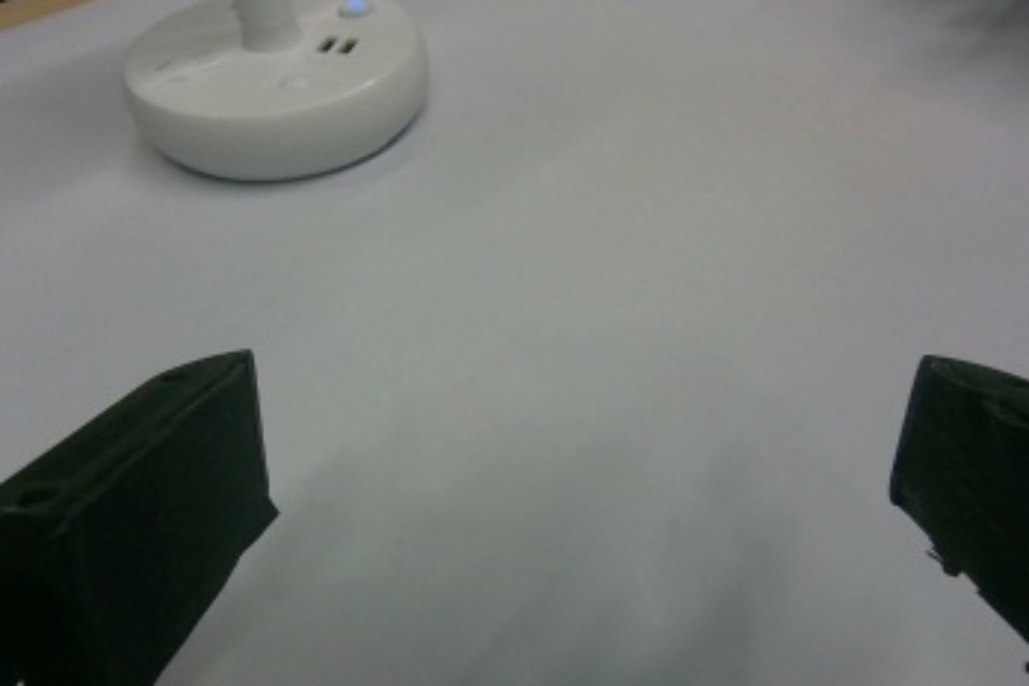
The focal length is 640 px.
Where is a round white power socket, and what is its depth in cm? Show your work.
Location: (276, 81)
Edges: (125, 88), (427, 88)
Apparent size = 427 - 125 = 302 px
Physical size ~ 11.2 cm
Distance from the camera = focal length * physical size / apparent size = 640 * 11.2 / 302 = 23.7 cm
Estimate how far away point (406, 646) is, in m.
0.141
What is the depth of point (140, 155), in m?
0.261
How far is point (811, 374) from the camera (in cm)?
18.7
